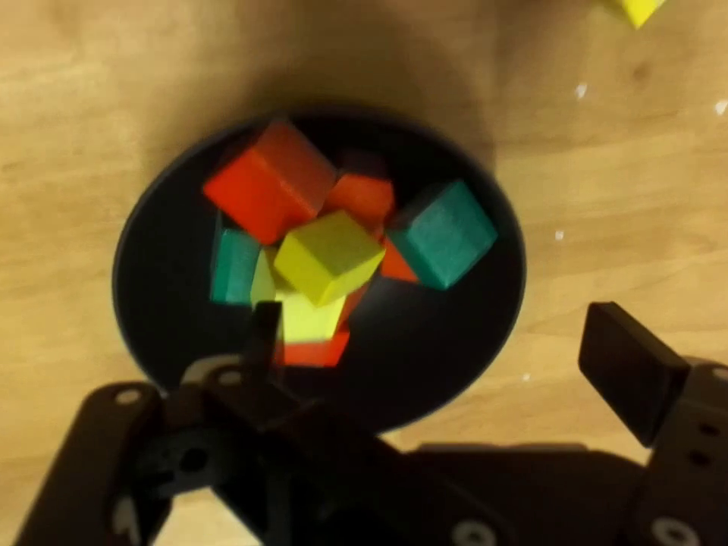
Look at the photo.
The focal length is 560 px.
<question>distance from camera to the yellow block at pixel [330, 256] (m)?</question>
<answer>0.220 m</answer>
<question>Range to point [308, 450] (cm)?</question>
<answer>8.5 cm</answer>
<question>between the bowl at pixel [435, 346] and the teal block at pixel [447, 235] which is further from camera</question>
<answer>The bowl</answer>
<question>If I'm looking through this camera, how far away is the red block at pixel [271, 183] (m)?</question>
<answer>0.214 m</answer>
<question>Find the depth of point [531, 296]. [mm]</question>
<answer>329 mm</answer>
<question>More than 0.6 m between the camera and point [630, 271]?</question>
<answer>No</answer>
